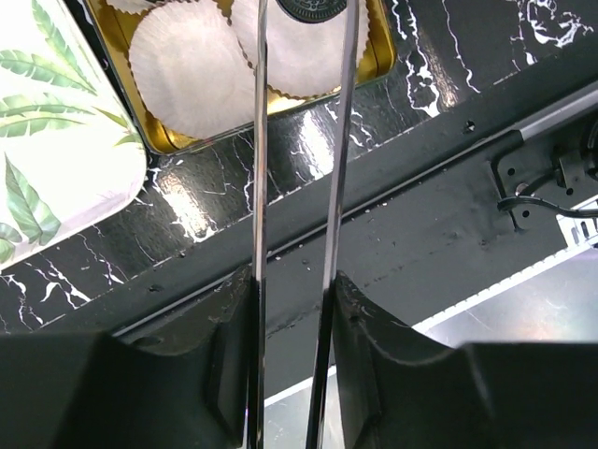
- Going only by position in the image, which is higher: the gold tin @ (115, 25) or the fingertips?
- The gold tin @ (115, 25)
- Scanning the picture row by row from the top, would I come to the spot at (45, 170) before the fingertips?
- Yes
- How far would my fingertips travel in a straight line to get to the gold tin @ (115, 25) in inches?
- 8.8 inches
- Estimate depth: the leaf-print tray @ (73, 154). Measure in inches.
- 10.8 inches
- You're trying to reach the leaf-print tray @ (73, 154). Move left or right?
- Left
